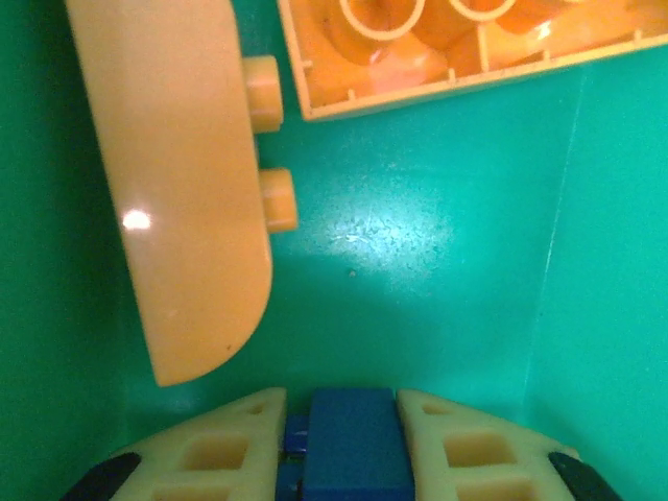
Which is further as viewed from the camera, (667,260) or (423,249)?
(423,249)

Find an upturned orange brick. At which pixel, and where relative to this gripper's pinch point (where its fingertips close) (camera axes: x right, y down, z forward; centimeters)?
[459,42], offset (2.2, -7.3, -2.1)

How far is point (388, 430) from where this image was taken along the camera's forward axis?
0.245 feet

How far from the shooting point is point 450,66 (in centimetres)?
7.9

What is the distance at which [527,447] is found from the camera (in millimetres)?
64

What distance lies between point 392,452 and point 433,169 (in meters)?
0.06

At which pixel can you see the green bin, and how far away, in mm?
(419, 241), 92 mm

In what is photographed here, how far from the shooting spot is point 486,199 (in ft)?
0.30

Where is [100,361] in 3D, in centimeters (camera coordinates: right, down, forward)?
(-4.6, 2.1, 8.1)

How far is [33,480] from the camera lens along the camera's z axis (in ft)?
0.21

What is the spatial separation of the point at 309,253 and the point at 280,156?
0.02 metres

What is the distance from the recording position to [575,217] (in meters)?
0.09

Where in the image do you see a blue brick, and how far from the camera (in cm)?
(351, 453), 7.3 cm

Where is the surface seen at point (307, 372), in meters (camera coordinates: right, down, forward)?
(-0.006, 0.027, 0.096)

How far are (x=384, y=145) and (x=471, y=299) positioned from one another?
0.04m

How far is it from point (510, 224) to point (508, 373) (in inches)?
1.48

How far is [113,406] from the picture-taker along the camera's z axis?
0.09m

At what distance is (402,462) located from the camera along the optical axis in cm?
6.1

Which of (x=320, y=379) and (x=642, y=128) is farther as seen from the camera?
(x=320, y=379)

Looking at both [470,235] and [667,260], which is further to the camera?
[470,235]
